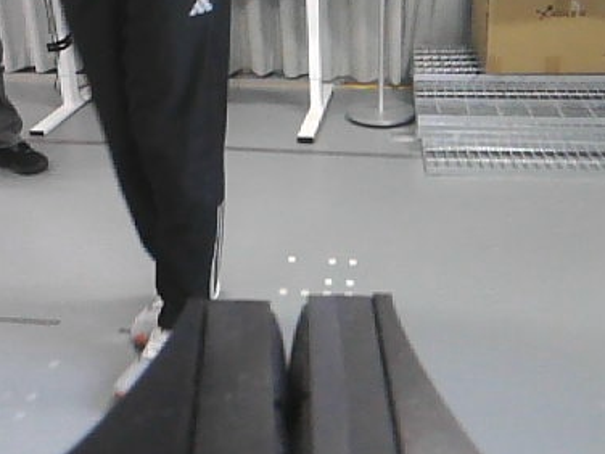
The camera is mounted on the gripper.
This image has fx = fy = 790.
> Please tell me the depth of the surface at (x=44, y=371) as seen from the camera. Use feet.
5.5
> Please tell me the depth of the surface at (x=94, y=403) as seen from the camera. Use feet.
5.1
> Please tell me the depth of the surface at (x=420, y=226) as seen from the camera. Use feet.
7.3
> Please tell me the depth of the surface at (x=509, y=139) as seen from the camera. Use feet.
8.7
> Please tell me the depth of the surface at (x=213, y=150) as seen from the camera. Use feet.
4.8
